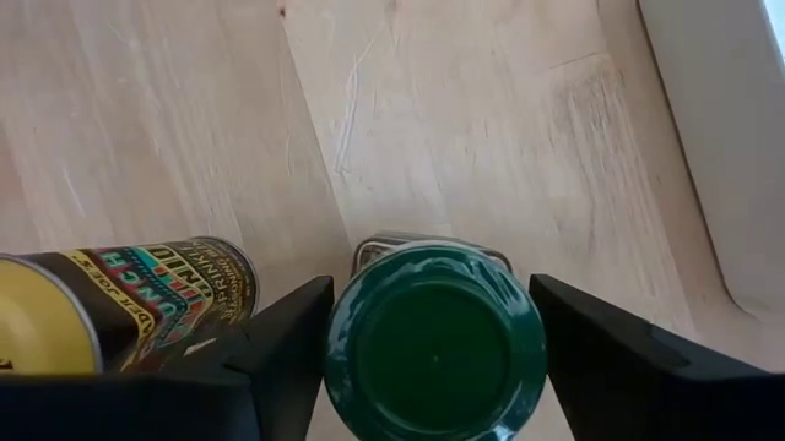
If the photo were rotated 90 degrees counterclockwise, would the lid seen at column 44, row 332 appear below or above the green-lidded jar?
below
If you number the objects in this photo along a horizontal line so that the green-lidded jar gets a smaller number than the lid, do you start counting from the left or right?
right
